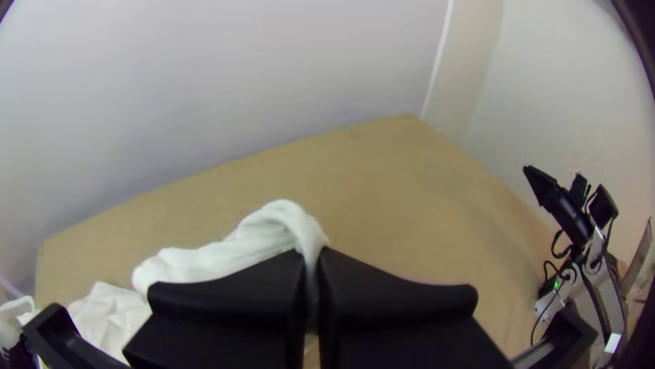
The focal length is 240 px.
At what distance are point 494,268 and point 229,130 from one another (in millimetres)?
658

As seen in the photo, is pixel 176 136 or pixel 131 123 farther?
pixel 176 136

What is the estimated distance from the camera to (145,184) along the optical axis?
0.470m

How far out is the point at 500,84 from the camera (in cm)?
106.2

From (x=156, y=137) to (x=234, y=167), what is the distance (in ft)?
0.644

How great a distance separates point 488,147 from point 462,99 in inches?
19.74

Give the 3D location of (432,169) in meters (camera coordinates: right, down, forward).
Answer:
(0.301, -0.048, 0.530)

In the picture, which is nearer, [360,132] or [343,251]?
[343,251]

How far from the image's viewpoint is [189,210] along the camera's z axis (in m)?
0.393

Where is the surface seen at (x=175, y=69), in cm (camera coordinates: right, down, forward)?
(-26.9, -23.7, 36.6)

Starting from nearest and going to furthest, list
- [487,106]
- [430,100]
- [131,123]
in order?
[131,123] < [430,100] < [487,106]

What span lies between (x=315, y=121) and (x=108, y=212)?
59.5 cm

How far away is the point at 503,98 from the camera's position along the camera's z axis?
3.572ft

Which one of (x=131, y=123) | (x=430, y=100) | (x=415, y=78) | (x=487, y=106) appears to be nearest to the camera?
(x=131, y=123)

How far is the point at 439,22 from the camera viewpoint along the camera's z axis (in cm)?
66.5

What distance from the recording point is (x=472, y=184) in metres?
0.505

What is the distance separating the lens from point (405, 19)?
579 millimetres

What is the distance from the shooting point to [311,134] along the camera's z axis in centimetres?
69.3

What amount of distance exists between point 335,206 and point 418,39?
2.369ft

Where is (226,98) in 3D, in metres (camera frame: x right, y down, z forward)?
(-0.189, -0.204, 0.478)

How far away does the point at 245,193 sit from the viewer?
43.3 cm

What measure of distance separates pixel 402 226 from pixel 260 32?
486mm
